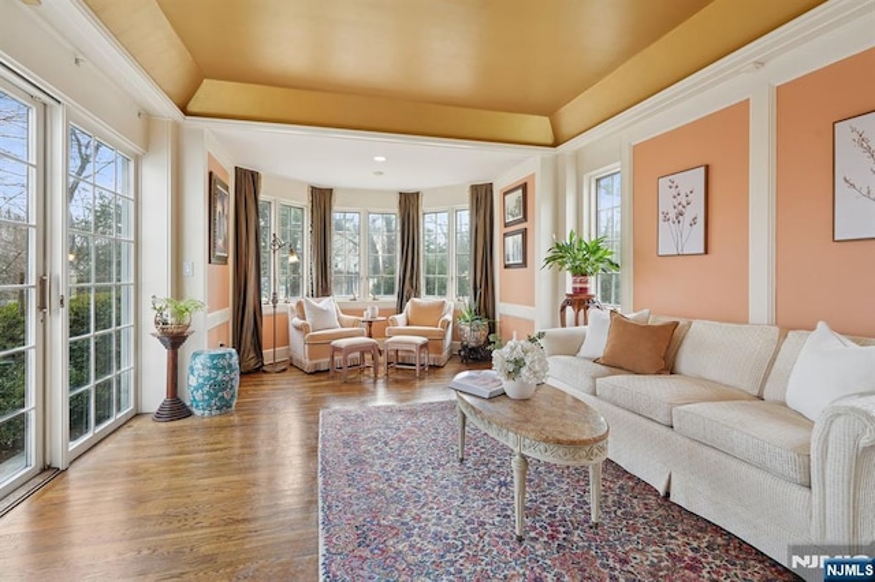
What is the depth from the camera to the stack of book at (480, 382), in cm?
260.4
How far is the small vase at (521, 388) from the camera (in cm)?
237.3
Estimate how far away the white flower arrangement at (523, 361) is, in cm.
234.8
